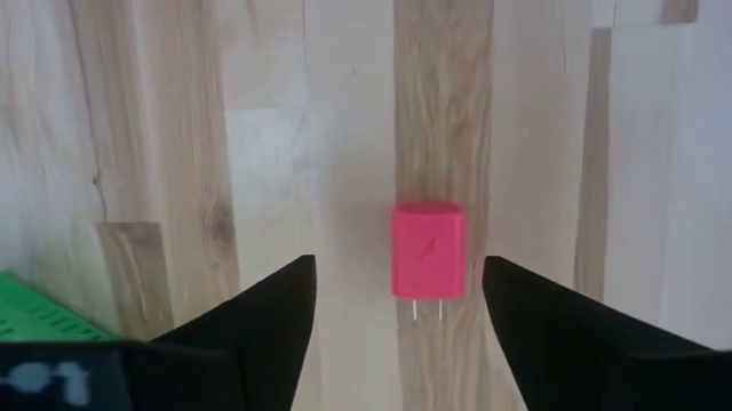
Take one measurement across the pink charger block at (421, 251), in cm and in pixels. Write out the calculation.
Actual span ≈ 3.1 cm
Edges: (392, 251), (466, 251)
Apparent span = 466 - 392 = 74 px
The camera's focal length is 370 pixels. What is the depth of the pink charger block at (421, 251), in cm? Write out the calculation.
Distance from the camera = focal length × actual span / apparent span = 370 × 3.1 / 74 = 15.5 cm
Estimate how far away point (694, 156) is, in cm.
17.1
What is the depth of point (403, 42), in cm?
17.4
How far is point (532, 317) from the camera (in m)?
0.080
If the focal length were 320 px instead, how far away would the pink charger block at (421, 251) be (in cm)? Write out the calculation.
Distance from the camera = focal length × actual span / apparent span = 320 × 3.1 / 74 = 13.4 cm
